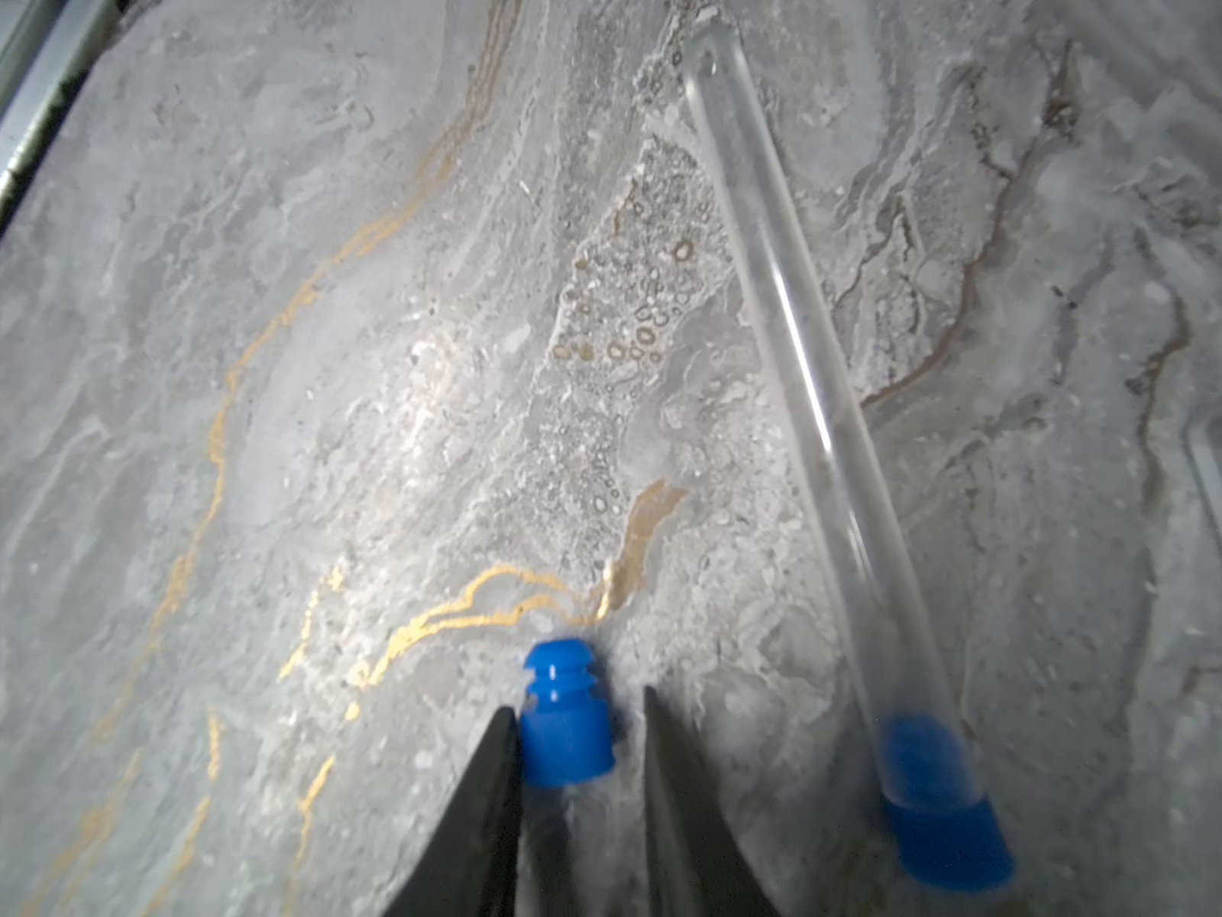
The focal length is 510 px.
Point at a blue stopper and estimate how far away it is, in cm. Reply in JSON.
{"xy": [567, 717], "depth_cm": 8.8}
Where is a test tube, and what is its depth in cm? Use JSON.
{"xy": [944, 826], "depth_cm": 8.3}
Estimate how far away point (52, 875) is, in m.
0.096
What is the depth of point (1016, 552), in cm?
10.0
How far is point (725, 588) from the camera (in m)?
0.101
